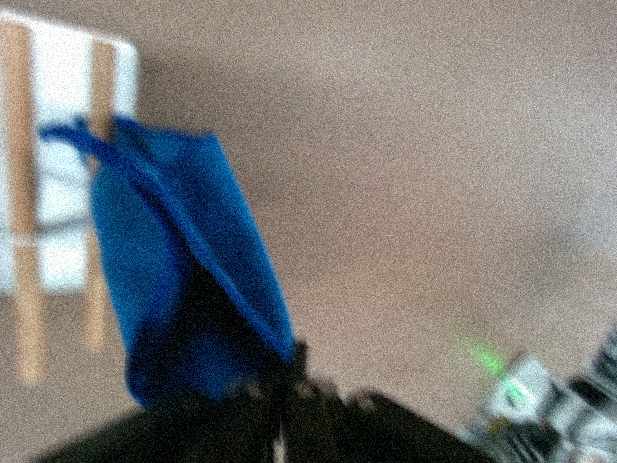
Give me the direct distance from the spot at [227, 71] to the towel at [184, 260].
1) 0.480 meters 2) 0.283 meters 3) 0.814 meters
2)

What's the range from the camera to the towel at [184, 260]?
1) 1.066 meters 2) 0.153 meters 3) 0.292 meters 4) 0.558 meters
2)

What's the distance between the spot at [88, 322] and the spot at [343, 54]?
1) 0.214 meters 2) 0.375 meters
2)

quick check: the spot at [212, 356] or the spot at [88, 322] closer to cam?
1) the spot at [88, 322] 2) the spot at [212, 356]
2)

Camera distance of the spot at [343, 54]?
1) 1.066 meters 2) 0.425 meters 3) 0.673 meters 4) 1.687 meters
2)

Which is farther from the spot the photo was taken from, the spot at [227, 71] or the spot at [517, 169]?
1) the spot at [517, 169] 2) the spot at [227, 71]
1)

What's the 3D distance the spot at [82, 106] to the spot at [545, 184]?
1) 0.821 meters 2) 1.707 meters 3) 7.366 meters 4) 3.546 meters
1)

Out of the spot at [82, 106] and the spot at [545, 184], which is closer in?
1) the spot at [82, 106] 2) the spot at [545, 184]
1)

